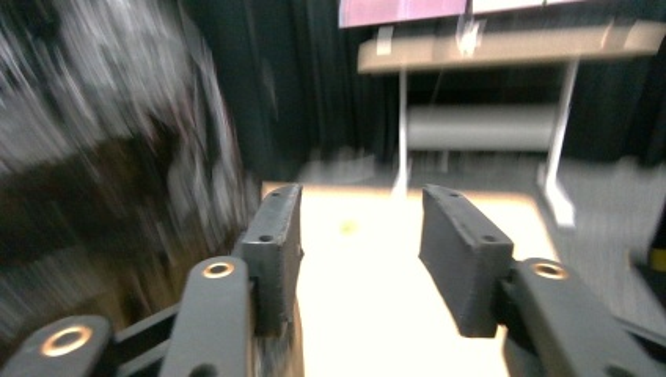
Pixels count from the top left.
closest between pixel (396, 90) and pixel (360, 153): pixel (396, 90)
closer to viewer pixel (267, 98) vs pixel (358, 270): pixel (358, 270)
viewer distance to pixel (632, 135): 1.71 m
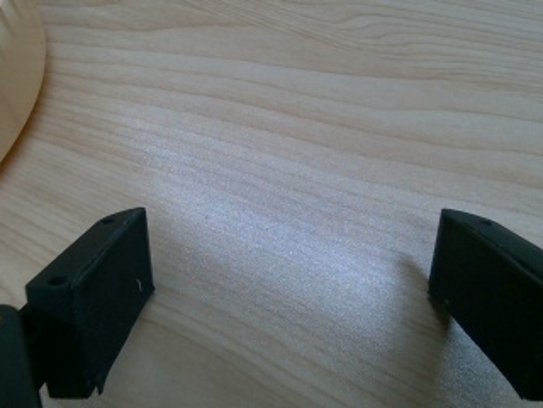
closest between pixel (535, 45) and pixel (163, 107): pixel (163, 107)
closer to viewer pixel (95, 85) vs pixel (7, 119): pixel (7, 119)
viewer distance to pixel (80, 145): 0.13 m
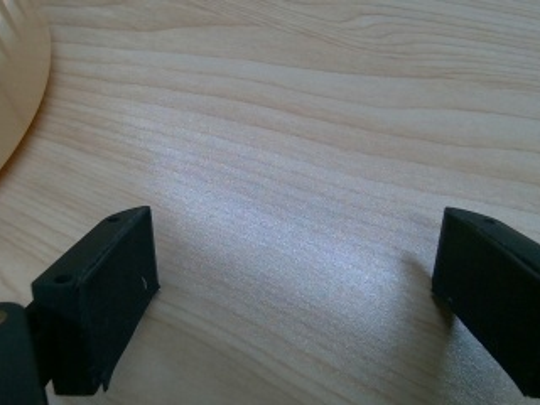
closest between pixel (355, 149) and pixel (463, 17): pixel (355, 149)
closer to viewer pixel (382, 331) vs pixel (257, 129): pixel (382, 331)
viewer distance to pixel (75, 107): 0.14 m
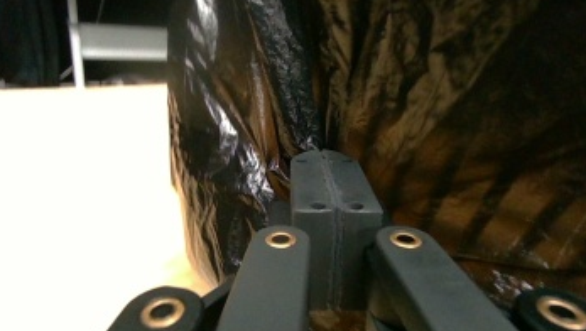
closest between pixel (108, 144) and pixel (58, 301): pixel (58, 301)
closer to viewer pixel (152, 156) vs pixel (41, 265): pixel (41, 265)
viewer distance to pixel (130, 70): 1.99 m
